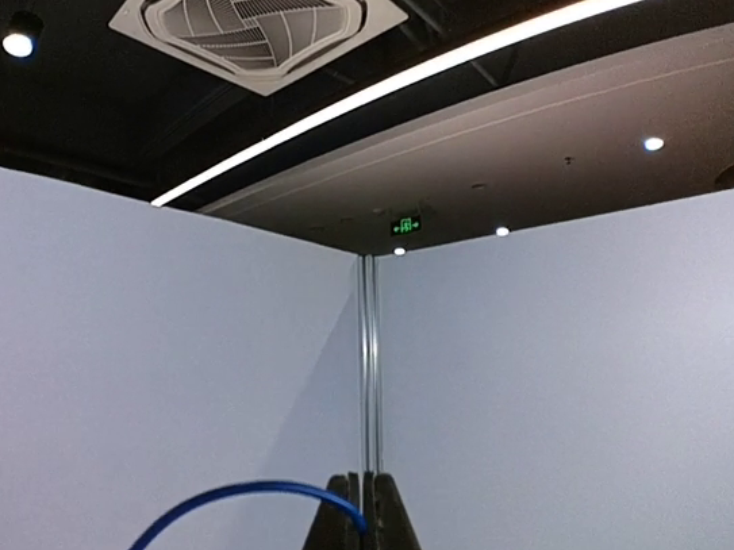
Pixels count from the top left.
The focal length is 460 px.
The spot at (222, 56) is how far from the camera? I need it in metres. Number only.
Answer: 1.924
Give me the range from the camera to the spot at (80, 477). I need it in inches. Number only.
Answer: 18.4
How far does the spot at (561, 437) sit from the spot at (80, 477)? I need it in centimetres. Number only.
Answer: 70.4
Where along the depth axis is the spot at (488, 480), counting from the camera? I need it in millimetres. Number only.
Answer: 736
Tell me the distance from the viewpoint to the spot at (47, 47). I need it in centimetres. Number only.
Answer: 198.5
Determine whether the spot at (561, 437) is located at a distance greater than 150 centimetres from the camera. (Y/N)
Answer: N
